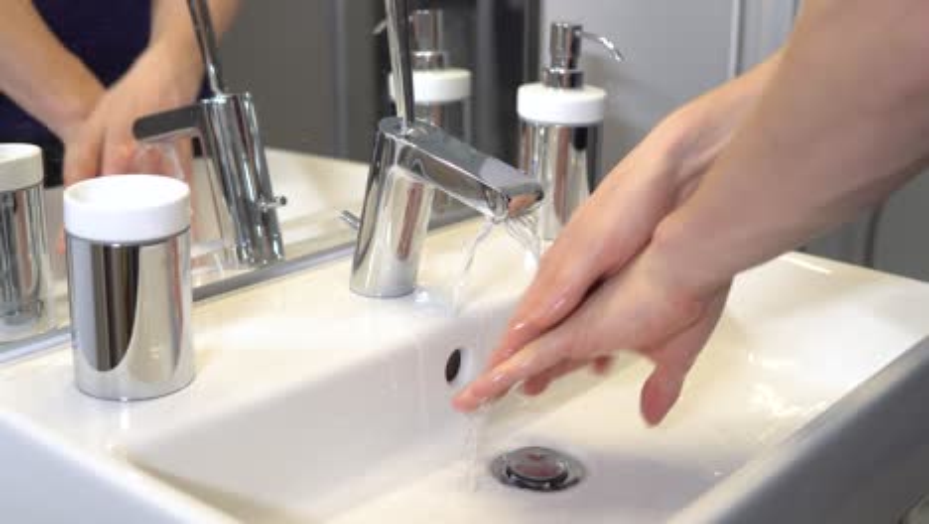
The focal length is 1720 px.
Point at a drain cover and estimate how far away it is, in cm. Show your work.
Location: (536, 469)
Edges: (491, 467), (582, 473)
Size in pixels = √((582 - 491)² + (473 - 467)²) = 91 px
Actual size ≈ 5.8 cm
Distance from the camera = focal length × actual size / size in pixels = 1720 × 5.8 / 91 = 109.6 cm
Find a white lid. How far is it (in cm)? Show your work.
Location: (128, 209)
Edges: (64, 211), (189, 205)
Size in pixels = √((189 - 64)² + (211 - 205)²) = 125 px
Actual size ≈ 6.7 cm
Distance from the camera = focal length × actual size / size in pixels = 1720 × 6.7 / 125 = 92.2 cm
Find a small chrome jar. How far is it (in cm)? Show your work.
Location: (130, 284)
Edges: (126, 175), (133, 399)
Size in pixels = √((133 - 126)² + (399 - 175)²) = 224 px
Actual size ≈ 12.2 cm
Distance from the camera = focal length × actual size / size in pixels = 1720 × 12.2 / 224 = 93.7 cm
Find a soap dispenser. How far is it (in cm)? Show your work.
Location: (562, 128)
Edges: (552, 239), (570, 24)
Size in pixels = √((570 - 552)² + (239 - 24)²) = 216 px
Actual size ≈ 15.4 cm
Distance from the camera = focal length × actual size / size in pixels = 1720 × 15.4 / 216 = 122.6 cm
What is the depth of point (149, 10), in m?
1.062
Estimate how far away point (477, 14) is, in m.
1.352
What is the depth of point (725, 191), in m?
0.836
